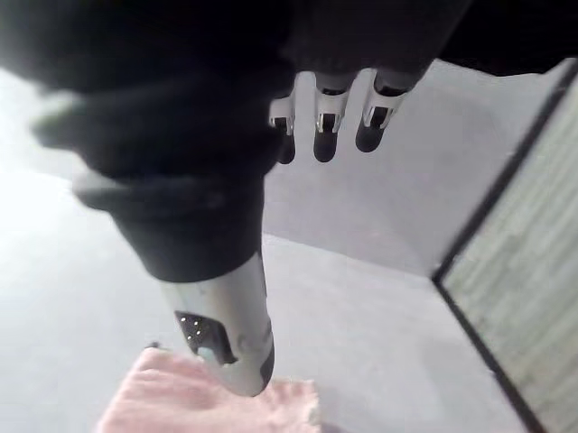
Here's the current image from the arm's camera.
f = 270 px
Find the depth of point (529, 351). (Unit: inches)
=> Depth: 31.4 inches.
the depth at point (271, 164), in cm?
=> Maybe 7.0 centimeters.
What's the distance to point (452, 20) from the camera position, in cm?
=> 7.3 centimeters from the camera.
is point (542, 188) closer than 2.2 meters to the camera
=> Yes.
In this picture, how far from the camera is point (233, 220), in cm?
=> I'd say 6.5 centimeters.
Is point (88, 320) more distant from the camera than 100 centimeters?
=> No.
